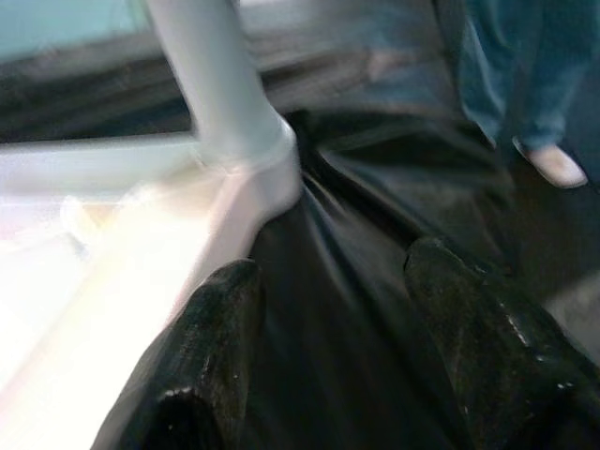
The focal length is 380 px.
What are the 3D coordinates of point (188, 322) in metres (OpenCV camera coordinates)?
(-0.020, 0.017, 0.066)

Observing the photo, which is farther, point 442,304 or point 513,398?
point 442,304

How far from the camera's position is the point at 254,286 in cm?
9.4

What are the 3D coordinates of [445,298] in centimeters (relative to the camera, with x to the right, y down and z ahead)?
(3.0, 1.6, 8.1)

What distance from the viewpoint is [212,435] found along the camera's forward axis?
6.2 centimetres

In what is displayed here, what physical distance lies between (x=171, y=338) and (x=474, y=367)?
0.179 feet

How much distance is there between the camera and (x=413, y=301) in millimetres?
103

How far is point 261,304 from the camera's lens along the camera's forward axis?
0.103m

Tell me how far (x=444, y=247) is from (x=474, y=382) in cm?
3.2

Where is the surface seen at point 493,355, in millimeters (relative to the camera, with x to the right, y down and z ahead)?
(32, 22, 65)

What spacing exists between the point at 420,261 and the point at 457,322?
0.021 metres

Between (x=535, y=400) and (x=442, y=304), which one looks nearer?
(x=535, y=400)

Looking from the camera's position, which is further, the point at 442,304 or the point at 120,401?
the point at 442,304

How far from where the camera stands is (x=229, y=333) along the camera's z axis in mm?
71

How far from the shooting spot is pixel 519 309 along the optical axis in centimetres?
6.4

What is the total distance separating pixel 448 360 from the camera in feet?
0.264

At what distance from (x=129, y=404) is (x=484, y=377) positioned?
0.192 feet

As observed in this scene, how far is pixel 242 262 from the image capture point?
0.098m

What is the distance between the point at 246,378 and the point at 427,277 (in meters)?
0.048

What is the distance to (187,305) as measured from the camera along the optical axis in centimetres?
8.0
